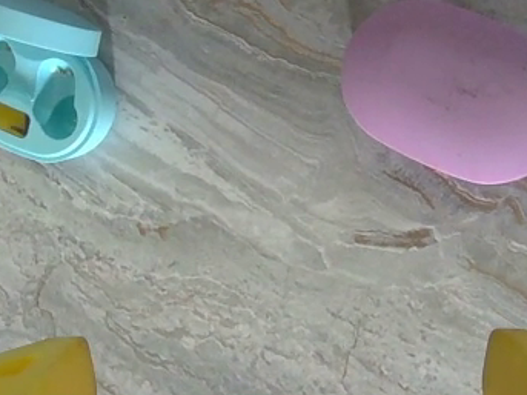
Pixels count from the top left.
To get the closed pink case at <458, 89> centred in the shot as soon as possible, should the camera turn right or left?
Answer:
right
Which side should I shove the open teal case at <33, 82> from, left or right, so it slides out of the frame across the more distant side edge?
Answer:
left
